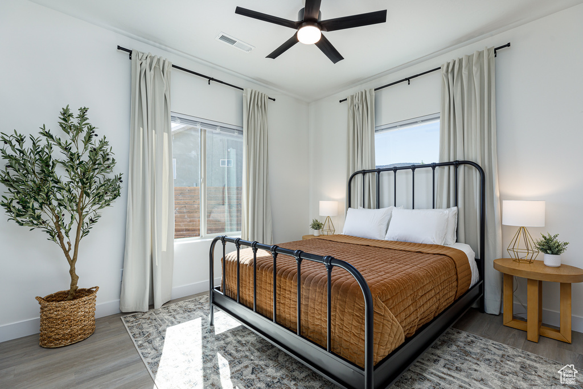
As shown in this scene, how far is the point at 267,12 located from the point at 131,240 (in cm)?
257

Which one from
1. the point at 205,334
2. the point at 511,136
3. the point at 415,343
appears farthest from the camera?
the point at 511,136

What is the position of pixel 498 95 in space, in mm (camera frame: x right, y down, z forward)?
(2156, -1026, 2783)

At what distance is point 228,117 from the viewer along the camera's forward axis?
366 centimetres

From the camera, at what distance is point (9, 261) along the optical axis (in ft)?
7.23

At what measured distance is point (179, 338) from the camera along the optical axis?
2.20m

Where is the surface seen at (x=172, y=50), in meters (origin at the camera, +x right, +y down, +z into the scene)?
(-1.38, -1.67, 3.12)

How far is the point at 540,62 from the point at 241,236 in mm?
3773

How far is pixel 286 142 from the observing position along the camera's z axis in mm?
4391

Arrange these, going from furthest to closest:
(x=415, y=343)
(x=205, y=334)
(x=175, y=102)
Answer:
1. (x=175, y=102)
2. (x=205, y=334)
3. (x=415, y=343)

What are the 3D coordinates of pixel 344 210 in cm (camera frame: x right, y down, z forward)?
(83, 25, 414)

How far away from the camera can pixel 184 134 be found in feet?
11.0

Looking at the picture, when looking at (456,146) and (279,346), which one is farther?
(456,146)

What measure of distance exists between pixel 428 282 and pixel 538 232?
1601 mm

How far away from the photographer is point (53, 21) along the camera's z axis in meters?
2.42

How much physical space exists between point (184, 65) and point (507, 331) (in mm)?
4289

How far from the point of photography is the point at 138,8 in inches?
95.0

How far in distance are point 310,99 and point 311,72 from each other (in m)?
1.01

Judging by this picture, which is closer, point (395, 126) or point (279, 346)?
point (279, 346)

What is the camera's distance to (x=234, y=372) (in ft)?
5.77

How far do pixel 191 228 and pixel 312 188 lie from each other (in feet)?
7.16

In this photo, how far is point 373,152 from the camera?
376 cm
